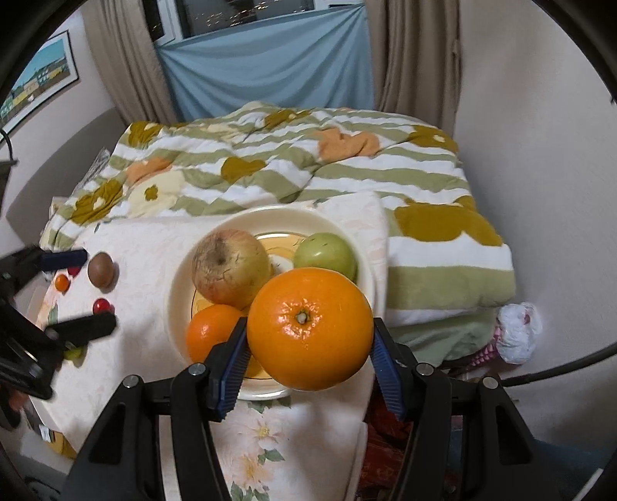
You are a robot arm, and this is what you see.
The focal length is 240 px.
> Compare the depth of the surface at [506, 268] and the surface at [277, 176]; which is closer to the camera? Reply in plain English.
The nearer one is the surface at [506, 268].
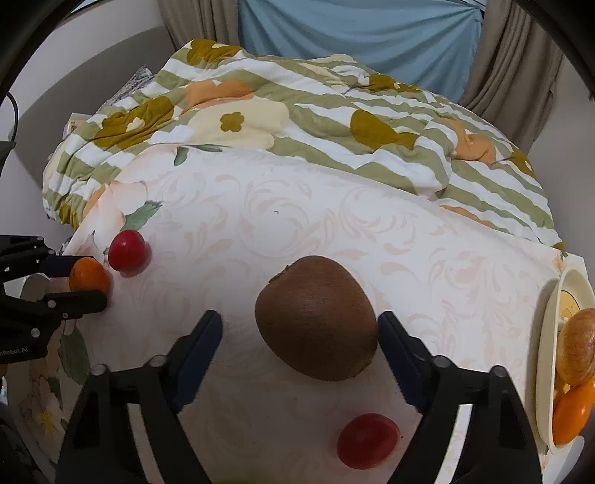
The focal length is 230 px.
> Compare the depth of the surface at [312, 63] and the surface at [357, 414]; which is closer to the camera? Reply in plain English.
The nearer one is the surface at [357, 414].
